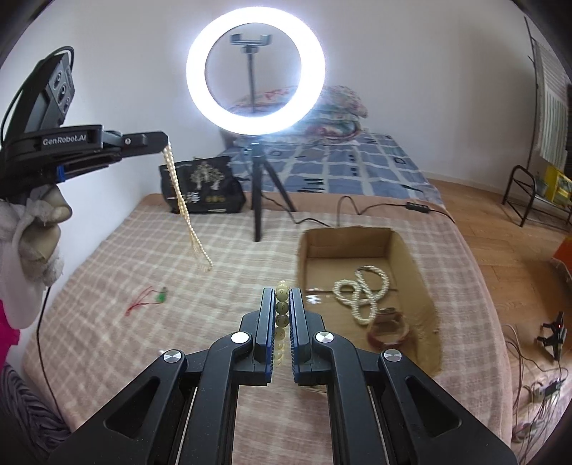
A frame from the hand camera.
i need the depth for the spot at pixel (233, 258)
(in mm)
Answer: 421 millimeters
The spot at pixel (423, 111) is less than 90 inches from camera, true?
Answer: yes
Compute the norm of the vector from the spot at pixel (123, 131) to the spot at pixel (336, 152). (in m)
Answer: 0.889 meters
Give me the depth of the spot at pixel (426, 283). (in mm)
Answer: 317 millimeters
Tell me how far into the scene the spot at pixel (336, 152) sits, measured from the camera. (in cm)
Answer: 95.0 centimeters
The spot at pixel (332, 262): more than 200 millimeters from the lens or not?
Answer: yes
